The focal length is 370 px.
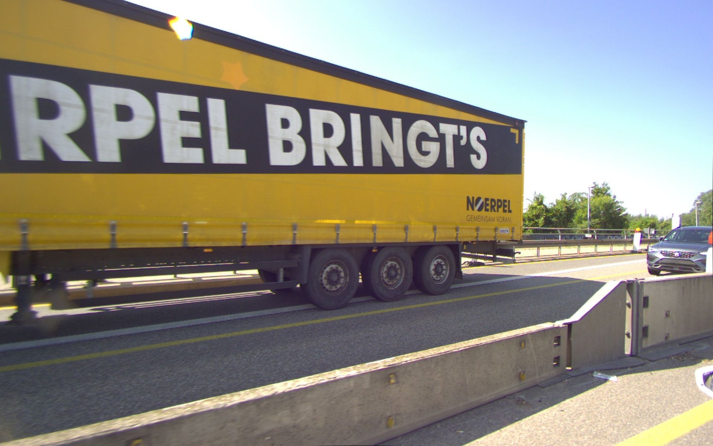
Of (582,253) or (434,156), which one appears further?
(582,253)

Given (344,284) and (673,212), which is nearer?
(344,284)

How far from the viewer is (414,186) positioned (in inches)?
285

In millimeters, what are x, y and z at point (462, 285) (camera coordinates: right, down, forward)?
(2358, 1308, 8344)

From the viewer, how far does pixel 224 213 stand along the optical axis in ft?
16.7

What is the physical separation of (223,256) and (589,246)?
78.5 feet

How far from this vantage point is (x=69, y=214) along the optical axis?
4.14m

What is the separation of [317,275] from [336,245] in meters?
1.90

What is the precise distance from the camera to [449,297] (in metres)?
7.32

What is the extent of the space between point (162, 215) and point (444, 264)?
5595mm

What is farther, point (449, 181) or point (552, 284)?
point (552, 284)

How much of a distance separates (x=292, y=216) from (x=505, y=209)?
5801mm

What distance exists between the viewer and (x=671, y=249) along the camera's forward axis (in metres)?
11.8

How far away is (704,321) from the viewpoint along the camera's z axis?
17.2ft

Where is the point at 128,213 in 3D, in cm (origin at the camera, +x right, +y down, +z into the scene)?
(-282, -14, 446)

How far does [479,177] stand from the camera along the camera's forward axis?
8444mm

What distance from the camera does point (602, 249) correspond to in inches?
842

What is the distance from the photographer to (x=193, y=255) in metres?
5.21

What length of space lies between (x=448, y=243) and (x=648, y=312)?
13.4ft

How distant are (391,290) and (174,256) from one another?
421 centimetres

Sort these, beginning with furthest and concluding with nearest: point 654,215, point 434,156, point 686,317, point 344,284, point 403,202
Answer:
point 654,215, point 344,284, point 434,156, point 403,202, point 686,317

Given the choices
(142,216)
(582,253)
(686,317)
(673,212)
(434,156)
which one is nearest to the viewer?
(142,216)

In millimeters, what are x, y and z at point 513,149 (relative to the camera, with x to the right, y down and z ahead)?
(3841, -1831, 9135)
